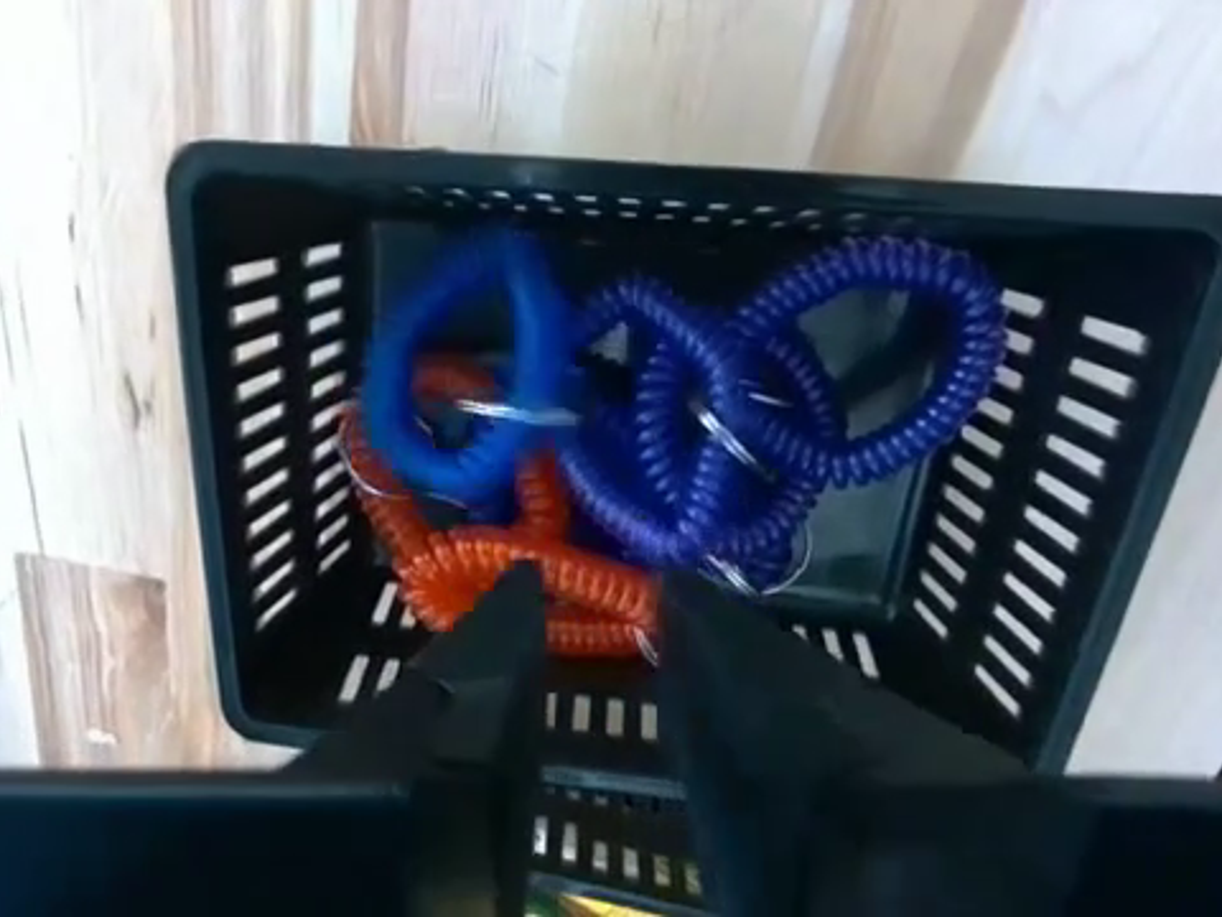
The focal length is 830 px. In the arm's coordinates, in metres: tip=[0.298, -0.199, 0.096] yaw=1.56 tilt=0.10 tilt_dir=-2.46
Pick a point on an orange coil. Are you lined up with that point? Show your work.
Orange coil: at (454, 561)
Going straight down, the gripper lands at: (589, 491)
Error right in the picture ≈ -0.027 m
Error up in the picture ≈ -0.015 m
Picture right, in the arm's axes = (cos(yaw), sin(yaw)) = (cos(1.56), sin(1.56)) = (0.011, 1.000)
Picture up, in the arm's axes = (-sin(yaw), cos(yaw)) = (-1.000, 0.011)
Move = error right · picture right + error up · picture up = -0.027 · (0.011, 1.000) + (-0.015) · (-1.000, 0.011) = (0.015, -0.027) m
New position = tip + move = (0.298, -0.199) + (0.015, -0.027) = (0.313, -0.226) m
Distance to move = √(0.015² + (-0.027)²) = 0.031 m
Lined up (within 0.02 m)? 0.031 ≥ 0.02, so no
